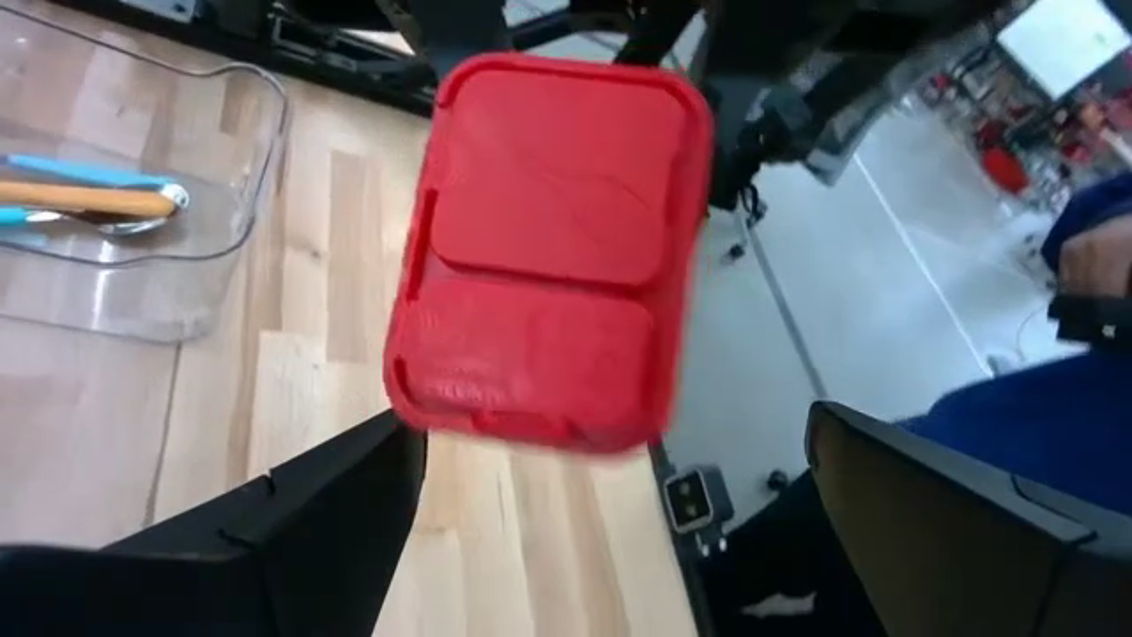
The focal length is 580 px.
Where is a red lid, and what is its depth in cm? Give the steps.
Pixel: (533, 347)
Edge pixels: (517, 439), (583, 64)
Size in the image = sqrt((583 - 517)^2 + (439 - 64)^2) = 381 px
True size ≈ 6.2 cm
Depth = focal length * true size / size in the image = 580 * 6.2 / 381 = 9.4 cm
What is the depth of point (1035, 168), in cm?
404.9
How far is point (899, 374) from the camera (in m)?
2.715
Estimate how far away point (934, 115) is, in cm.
470.0
